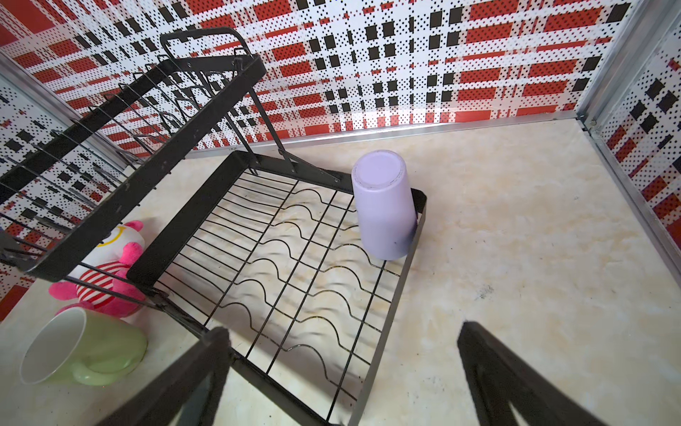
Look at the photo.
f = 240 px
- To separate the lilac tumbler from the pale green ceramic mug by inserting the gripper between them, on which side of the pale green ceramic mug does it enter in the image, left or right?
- right
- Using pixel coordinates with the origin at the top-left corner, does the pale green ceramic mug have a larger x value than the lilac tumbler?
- no
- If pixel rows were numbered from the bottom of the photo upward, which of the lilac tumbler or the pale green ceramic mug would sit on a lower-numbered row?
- the pale green ceramic mug
